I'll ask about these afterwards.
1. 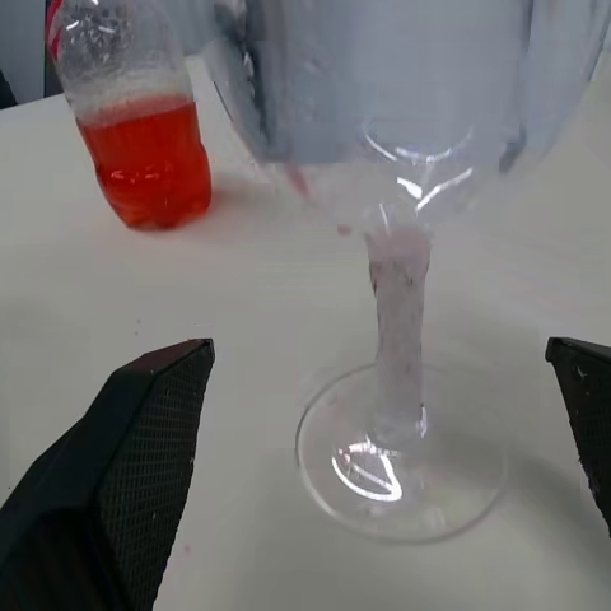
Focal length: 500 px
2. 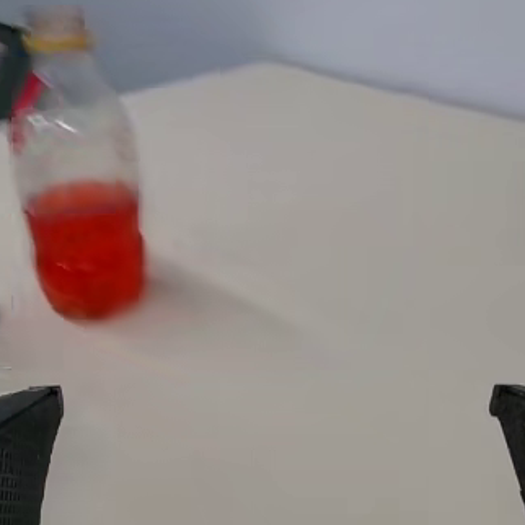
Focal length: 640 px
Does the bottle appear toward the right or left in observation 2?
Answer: left
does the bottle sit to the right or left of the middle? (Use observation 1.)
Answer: left
